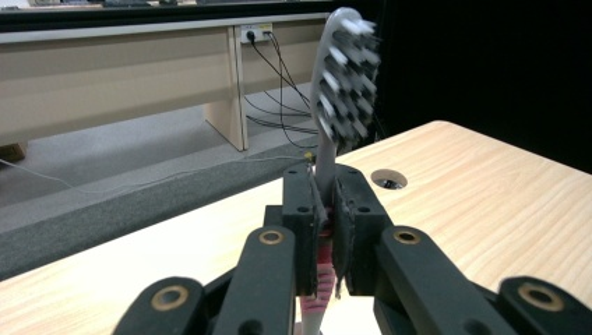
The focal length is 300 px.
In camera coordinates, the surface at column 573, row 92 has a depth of 90.6 cm.
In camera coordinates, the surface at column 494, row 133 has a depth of 111.2 cm.
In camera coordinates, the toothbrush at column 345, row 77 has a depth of 7.7 cm.
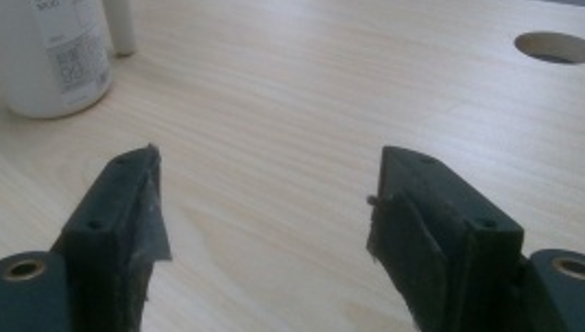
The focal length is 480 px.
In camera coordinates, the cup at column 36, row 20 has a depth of 23.3 cm.
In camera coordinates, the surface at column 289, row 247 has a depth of 20.3 cm.
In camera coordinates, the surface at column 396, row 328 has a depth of 17.7 cm.
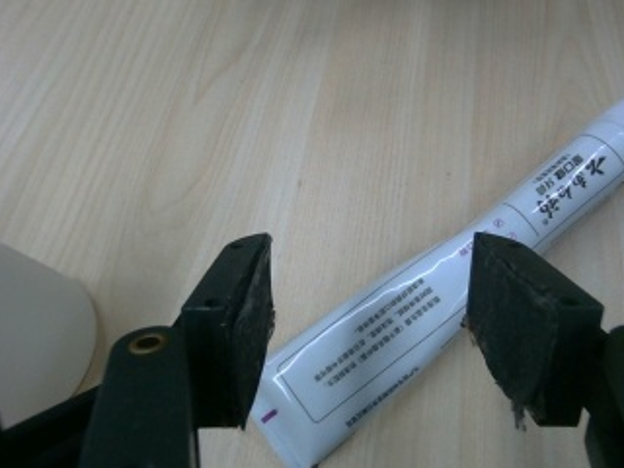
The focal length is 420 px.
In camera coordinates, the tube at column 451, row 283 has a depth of 14.7 cm.
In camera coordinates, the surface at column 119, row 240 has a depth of 21.1 cm.
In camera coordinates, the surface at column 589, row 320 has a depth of 6.5 cm.
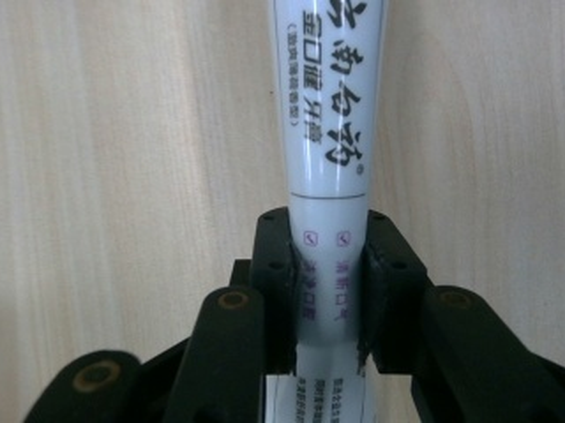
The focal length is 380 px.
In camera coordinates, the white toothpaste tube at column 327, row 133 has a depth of 6.2 cm.
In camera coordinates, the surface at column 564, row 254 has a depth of 13.7 cm.
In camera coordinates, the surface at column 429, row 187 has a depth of 14.0 cm.
